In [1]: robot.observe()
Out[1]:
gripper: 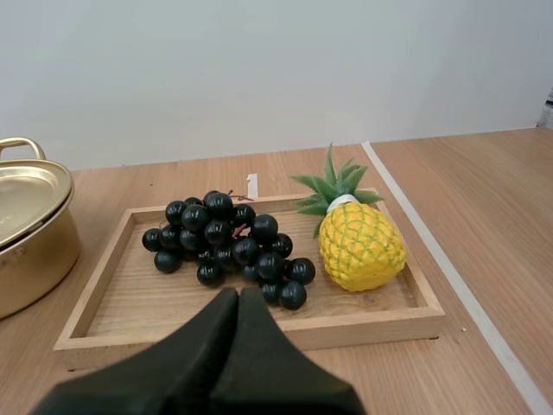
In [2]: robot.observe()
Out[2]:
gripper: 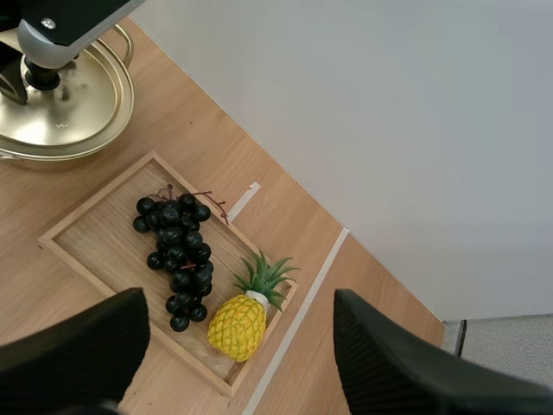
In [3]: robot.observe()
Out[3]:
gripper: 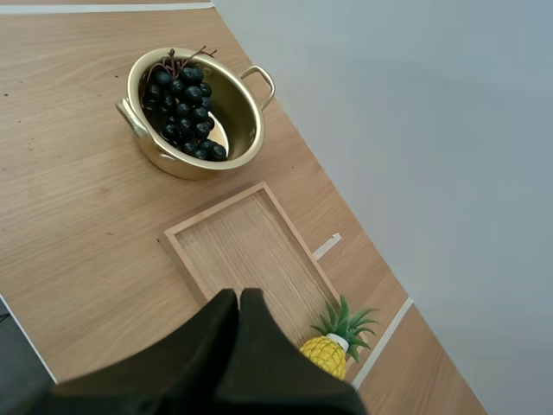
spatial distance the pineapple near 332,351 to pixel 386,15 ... 40.4 centimeters
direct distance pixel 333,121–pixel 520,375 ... 47.7 centimeters
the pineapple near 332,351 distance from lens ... 36.5 centimeters
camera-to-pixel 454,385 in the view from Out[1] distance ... 20.7 centimeters
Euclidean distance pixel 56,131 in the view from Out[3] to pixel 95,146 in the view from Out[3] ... 3.9 centimeters
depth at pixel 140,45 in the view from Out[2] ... 48.1 centimeters
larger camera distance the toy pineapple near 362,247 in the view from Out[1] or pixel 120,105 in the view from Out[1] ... Pixel 120,105 in the view from Out[1]
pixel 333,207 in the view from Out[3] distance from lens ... 54.7 centimeters
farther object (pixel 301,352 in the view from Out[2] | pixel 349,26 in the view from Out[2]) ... Pixel 301,352 in the view from Out[2]
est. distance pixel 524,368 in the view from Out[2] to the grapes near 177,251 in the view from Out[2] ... 50.4 centimeters
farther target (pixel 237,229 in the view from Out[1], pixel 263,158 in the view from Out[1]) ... Pixel 263,158 in the view from Out[1]
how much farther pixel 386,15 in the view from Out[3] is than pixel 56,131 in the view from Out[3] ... 5.4 centimeters
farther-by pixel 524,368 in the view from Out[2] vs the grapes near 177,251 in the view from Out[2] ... 11.7 centimeters
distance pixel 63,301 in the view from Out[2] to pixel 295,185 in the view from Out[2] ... 34.6 centimeters
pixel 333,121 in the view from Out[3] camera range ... 52.1 centimeters
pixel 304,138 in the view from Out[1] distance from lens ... 47.4 centimeters
